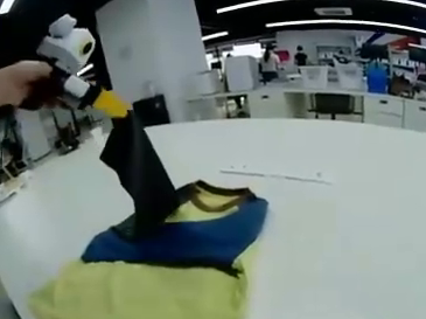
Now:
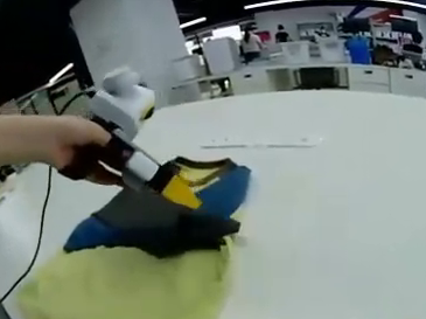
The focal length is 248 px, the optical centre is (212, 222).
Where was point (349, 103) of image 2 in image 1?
[363, 136]
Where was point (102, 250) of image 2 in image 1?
[120, 265]
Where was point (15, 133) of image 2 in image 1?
moved
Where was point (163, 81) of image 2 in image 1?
[180, 93]
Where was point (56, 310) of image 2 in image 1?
[73, 318]
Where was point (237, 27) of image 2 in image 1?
[258, 44]
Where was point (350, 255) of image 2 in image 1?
[354, 291]
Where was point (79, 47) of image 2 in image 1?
[101, 49]
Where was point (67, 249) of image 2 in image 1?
[84, 259]
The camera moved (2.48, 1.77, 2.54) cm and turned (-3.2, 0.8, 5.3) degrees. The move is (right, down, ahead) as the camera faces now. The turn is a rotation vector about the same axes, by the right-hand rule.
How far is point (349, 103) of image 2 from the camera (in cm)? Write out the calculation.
Same point in image 1: (363, 136)
Lens distortion: too large to triangulate
Estimated depth ≈ 67.5 cm
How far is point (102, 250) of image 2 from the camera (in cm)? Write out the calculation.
Same point in image 1: (120, 265)
Lens distortion: too large to triangulate
Estimated depth ≈ 38.0 cm
